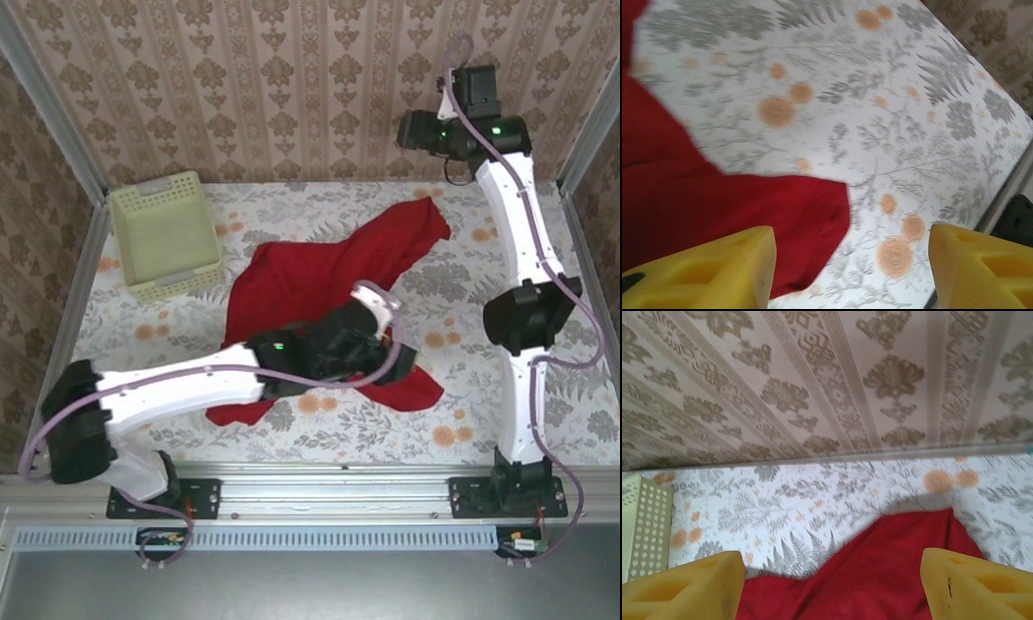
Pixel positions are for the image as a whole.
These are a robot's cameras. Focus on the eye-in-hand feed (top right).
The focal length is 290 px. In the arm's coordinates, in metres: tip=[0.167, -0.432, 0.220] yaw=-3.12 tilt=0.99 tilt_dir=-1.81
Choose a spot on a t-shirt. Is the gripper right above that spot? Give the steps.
T-shirt: at (673, 198)
Where the gripper would land: (769, 268)
Gap right in the image: about -0.088 m
Gap up in the image: about 0.051 m
Image right, in the arm's axes = (cos(yaw), sin(yaw)) = (cos(-3.12), sin(-3.12)) = (-1.000, -0.022)
Image up, in the arm's axes = (-sin(yaw), cos(yaw)) = (0.022, -1.000)
Move = gap right * image right + gap up * image up = -0.088 * (-1.000, -0.022) + 0.051 * (0.022, -1.000) = (0.089, -0.049) m
Target = tip + move = (0.167, -0.432) + (0.089, -0.049) = (0.256, -0.481) m
Distance to move = sqrt(0.089^2 + (-0.049)^2) = 0.102 m
Lined up (within 0.02 m)? 0.102 >= 0.02, so no
